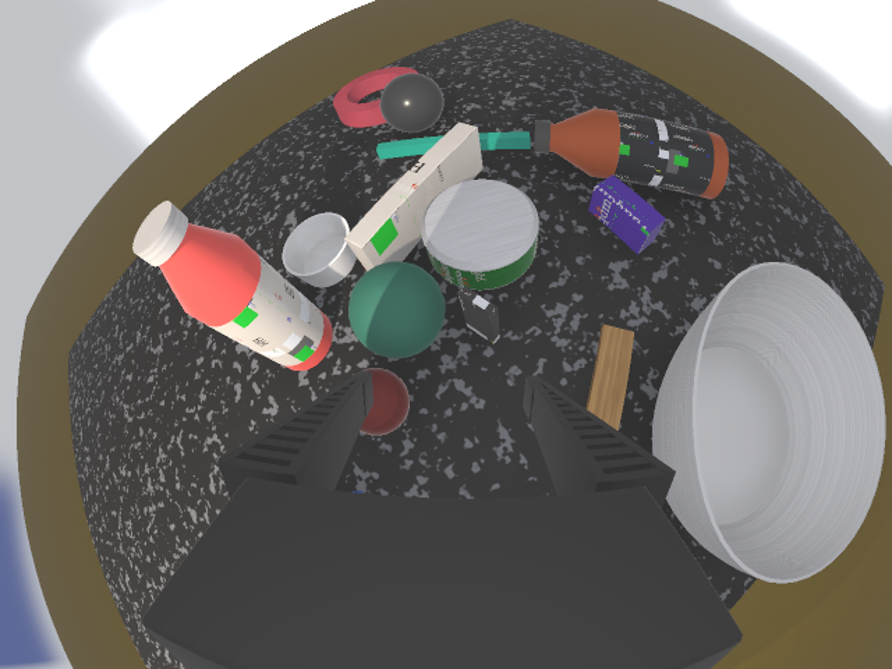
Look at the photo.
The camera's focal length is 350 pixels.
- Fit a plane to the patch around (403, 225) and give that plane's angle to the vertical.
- 0°
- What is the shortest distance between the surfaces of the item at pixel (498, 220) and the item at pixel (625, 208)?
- 0.054 m
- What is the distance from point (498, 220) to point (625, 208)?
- 0.098 m
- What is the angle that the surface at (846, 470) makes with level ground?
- 83°
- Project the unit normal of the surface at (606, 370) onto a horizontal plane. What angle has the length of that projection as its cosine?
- 90°
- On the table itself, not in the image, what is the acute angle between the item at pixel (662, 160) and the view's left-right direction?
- 10°
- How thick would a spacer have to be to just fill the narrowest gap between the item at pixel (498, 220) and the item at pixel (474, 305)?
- 0.021 m
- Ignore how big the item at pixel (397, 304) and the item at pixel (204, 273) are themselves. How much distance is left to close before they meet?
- 0.031 m
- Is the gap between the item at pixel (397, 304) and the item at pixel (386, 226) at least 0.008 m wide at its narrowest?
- Yes
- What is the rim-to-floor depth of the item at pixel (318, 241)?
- 0.026 m
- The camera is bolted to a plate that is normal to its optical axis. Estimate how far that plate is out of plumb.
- 67°
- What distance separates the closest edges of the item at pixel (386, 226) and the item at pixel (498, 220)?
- 0.004 m
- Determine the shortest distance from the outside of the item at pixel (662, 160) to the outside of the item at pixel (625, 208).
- 0.007 m
